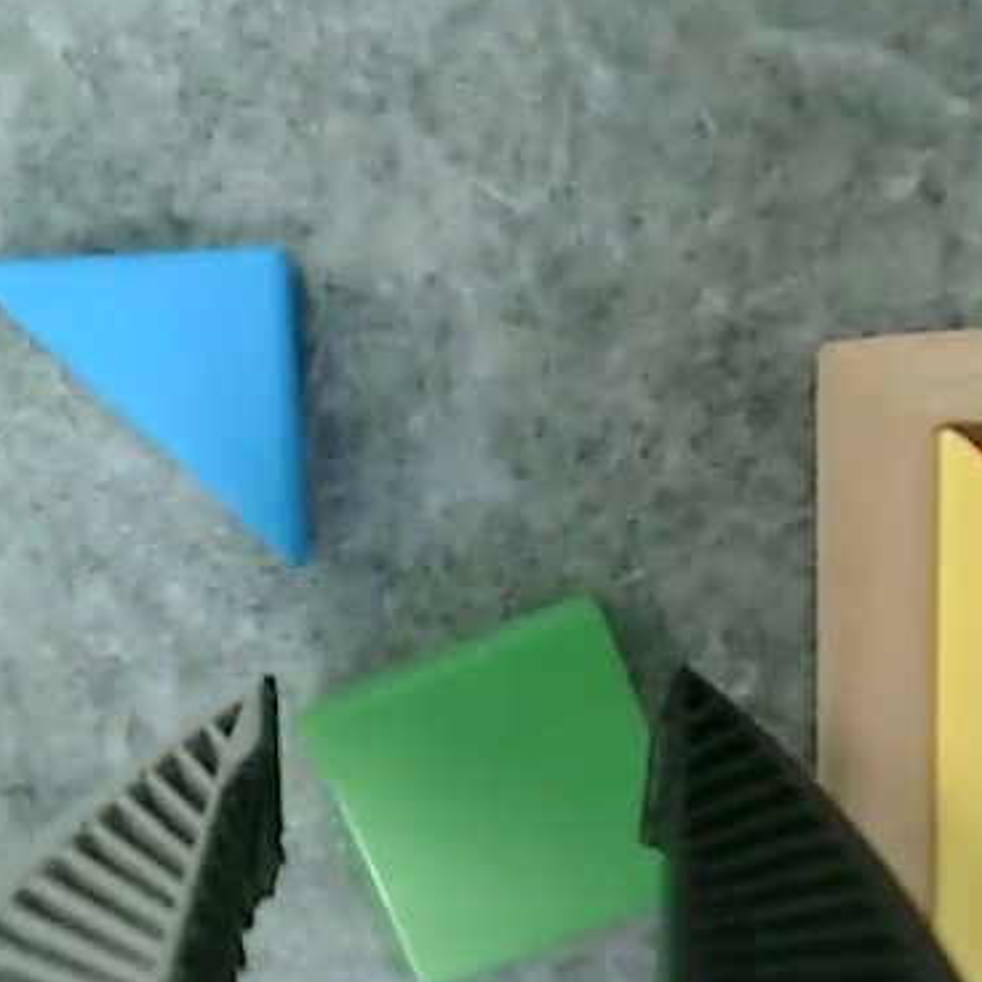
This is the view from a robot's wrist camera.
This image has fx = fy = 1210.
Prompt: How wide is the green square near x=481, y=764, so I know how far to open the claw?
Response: Close to 3.1 centimetres.

